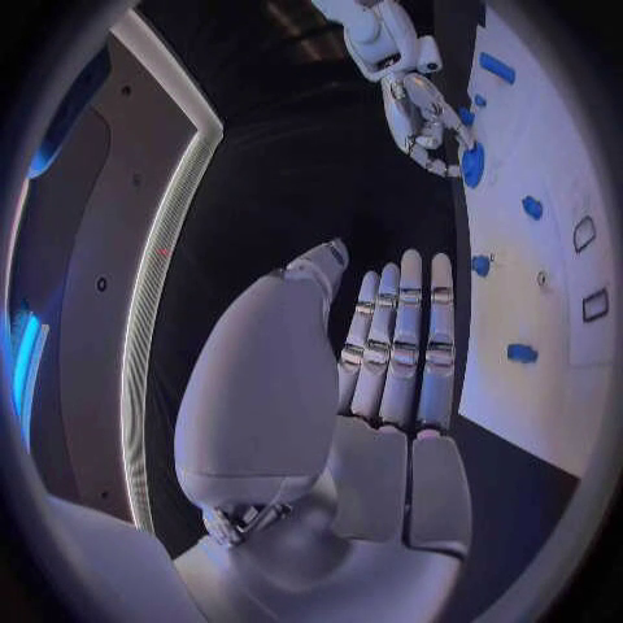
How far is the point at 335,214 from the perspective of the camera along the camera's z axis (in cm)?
65.9

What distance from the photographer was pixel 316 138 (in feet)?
2.64

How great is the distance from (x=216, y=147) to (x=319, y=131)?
3.653ft

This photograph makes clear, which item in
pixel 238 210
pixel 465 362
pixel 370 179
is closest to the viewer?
pixel 465 362

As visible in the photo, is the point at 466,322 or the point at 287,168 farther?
the point at 287,168

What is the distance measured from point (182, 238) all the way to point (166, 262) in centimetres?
18.1

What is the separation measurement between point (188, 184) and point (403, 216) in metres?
1.54

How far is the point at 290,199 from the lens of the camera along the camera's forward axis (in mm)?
756

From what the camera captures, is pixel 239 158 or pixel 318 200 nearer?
pixel 318 200

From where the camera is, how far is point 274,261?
70.7cm

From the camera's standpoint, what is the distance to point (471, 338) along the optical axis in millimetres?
184

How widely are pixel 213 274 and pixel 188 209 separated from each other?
2.335 feet

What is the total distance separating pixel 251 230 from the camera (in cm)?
78.6

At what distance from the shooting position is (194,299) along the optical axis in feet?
2.67

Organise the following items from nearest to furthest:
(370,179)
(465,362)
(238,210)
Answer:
(465,362)
(370,179)
(238,210)

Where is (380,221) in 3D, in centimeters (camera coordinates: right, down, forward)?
(24.0, -26.3, 58.6)

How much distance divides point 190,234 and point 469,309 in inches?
54.55

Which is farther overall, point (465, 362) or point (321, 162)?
point (321, 162)

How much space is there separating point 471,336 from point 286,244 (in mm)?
670

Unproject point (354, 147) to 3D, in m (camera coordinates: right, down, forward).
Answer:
(0.193, -0.640, 0.705)

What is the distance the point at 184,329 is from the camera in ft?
2.61

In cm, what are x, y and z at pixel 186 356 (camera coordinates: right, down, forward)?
(-67.3, 18.9, 75.9)

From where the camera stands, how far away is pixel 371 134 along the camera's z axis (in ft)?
2.27
